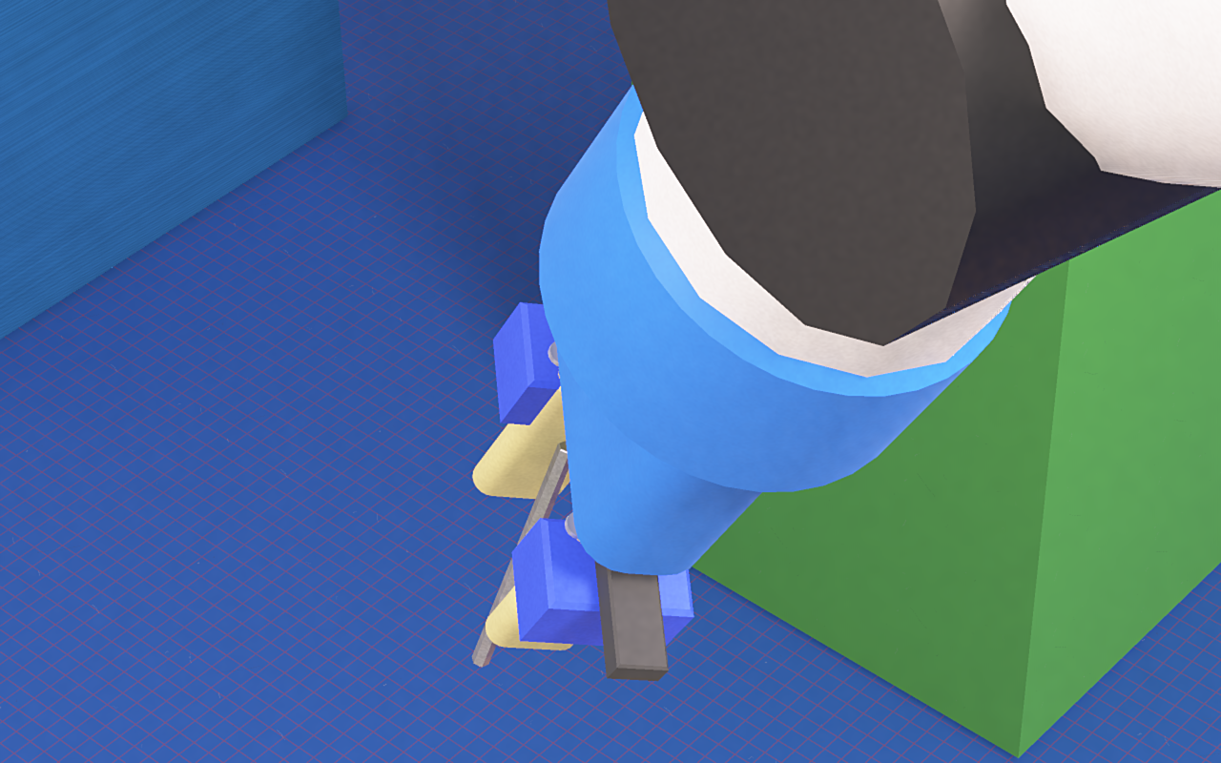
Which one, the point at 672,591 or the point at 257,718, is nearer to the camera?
the point at 672,591

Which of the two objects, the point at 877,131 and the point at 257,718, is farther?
the point at 257,718

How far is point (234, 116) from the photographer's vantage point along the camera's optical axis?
2.27 metres

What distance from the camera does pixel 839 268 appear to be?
1.402ft

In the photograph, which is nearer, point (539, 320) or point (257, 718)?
point (539, 320)

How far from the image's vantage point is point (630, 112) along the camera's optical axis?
492 mm

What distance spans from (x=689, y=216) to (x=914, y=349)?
4.0 centimetres

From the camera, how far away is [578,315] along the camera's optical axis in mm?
502

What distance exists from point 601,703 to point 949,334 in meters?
1.46

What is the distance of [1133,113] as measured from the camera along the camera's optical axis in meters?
0.38

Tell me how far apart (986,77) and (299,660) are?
5.235 feet

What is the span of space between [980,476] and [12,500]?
66.2 cm

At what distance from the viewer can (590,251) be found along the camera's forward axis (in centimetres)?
49.6

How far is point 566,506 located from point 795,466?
1.55 meters

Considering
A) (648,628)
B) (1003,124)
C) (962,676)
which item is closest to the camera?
(1003,124)

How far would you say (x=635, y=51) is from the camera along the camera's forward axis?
45.3cm

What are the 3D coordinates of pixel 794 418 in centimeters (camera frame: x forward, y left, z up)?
(49.0, -2.8, -0.6)

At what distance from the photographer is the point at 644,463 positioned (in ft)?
1.73

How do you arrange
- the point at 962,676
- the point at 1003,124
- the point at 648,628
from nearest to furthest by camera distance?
the point at 1003,124
the point at 648,628
the point at 962,676

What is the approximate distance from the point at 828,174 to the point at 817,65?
0.02m

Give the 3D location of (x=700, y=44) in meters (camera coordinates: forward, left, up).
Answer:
(0.436, -0.012, 0.046)

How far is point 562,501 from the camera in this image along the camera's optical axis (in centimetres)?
205.6

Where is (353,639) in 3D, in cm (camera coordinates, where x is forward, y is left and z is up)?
(196.4, 15.8, -15.9)
